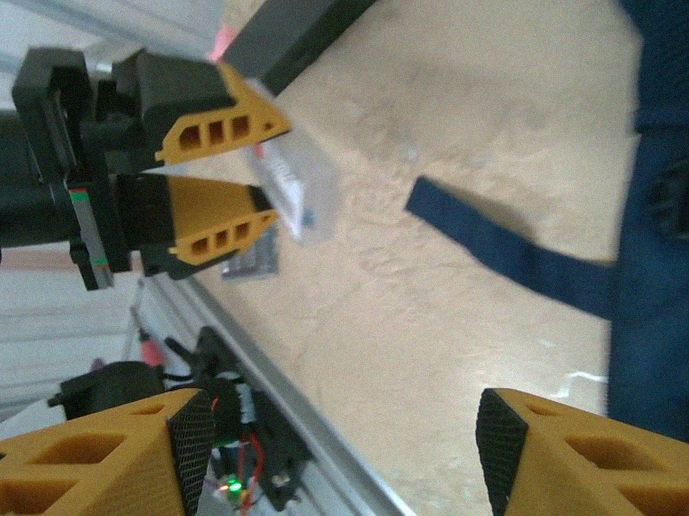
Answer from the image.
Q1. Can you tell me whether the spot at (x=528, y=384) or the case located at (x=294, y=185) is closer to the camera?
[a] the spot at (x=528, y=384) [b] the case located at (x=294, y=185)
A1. [b] the case located at (x=294, y=185)

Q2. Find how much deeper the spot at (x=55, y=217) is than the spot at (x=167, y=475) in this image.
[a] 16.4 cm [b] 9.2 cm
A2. [b] 9.2 cm

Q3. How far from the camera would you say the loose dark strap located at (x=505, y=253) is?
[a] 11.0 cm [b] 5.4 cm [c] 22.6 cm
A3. [c] 22.6 cm

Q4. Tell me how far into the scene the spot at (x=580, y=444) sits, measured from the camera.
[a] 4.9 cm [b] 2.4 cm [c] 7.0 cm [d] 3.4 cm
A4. [c] 7.0 cm

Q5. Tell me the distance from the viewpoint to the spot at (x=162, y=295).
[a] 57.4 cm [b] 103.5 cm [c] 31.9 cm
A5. [a] 57.4 cm

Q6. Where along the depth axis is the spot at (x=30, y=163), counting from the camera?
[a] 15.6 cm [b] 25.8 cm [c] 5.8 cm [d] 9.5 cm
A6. [a] 15.6 cm

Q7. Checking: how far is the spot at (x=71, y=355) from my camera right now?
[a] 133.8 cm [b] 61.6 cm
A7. [b] 61.6 cm

